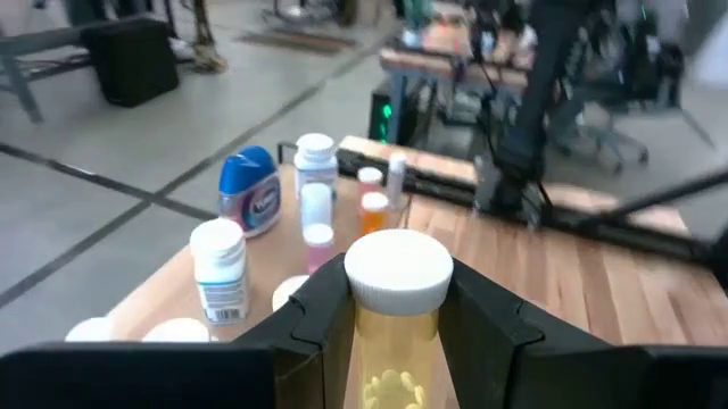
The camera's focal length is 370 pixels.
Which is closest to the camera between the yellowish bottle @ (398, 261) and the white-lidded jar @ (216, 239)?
the yellowish bottle

